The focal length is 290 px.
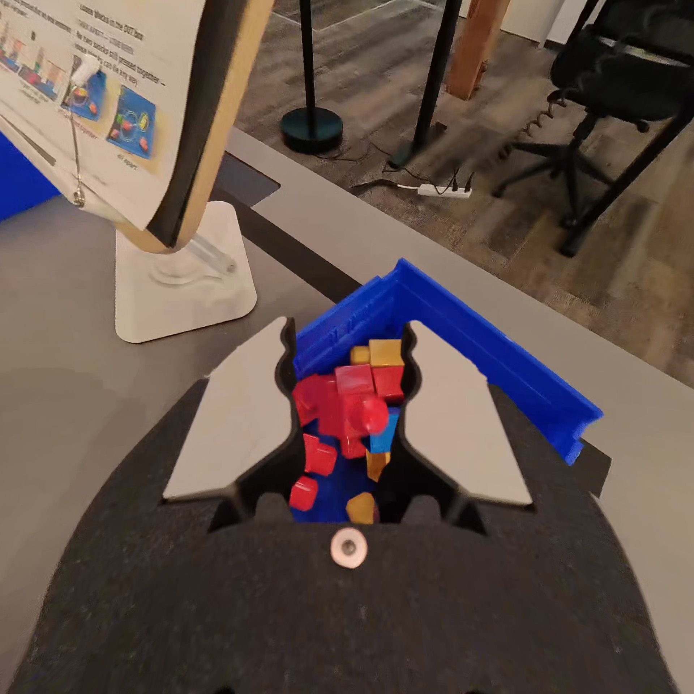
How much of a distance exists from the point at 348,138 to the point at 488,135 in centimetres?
93.6

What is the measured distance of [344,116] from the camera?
6.345 ft

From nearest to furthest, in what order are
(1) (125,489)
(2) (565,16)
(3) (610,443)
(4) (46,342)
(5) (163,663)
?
(5) (163,663), (1) (125,489), (3) (610,443), (4) (46,342), (2) (565,16)

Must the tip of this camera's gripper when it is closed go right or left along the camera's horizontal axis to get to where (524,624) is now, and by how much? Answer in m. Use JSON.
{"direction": "right", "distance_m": 0.024}

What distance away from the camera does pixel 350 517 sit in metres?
0.252

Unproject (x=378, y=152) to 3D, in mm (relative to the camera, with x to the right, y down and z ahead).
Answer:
(195, -1187, 1776)

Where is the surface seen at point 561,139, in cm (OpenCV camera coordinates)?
(142.7, -137.6, 193.3)

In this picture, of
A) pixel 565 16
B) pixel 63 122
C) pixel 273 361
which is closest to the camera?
pixel 273 361

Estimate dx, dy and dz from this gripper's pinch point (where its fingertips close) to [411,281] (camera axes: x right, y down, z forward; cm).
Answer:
(6.5, -5.5, 15.1)

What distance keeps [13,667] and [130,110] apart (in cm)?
41.2

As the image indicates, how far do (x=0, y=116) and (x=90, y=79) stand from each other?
0.332 ft

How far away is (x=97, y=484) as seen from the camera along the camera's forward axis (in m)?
0.277

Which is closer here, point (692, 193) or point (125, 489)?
point (125, 489)

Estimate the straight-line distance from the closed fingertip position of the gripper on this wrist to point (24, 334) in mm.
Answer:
434

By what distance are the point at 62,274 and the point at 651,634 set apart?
0.563m

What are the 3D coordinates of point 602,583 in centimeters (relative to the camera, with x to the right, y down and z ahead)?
(4.3, 4.0, 4.9)

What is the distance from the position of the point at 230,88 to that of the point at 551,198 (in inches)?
80.45

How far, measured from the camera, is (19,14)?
0.766 feet

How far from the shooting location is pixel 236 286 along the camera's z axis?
0.387m

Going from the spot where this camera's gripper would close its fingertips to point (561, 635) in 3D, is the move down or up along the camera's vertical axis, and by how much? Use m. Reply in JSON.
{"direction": "down", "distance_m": 0.051}

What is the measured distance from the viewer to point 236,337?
357 mm

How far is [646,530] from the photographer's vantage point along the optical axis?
28.0 centimetres

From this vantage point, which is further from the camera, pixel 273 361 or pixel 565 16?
pixel 565 16

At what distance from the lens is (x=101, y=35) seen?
0.635 ft

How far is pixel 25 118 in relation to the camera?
22.7 centimetres

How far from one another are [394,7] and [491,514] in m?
4.420
